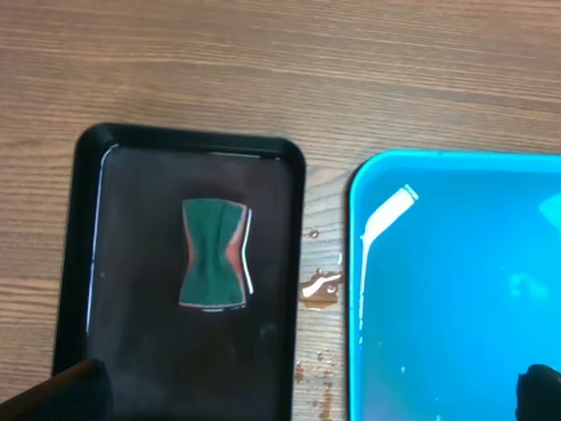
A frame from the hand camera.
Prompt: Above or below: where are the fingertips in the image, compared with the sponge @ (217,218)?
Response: below

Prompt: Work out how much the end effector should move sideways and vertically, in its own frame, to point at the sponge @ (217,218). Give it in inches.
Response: left: 3.2 inches, down: 2.8 inches

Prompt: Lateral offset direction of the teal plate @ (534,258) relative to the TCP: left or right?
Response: right

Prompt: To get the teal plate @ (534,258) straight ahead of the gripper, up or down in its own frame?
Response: down

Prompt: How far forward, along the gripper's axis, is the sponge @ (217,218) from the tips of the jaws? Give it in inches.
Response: 9.9 inches

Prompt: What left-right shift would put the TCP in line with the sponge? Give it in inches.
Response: left: 3.2 inches

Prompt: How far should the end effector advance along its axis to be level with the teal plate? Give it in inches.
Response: 11.5 inches

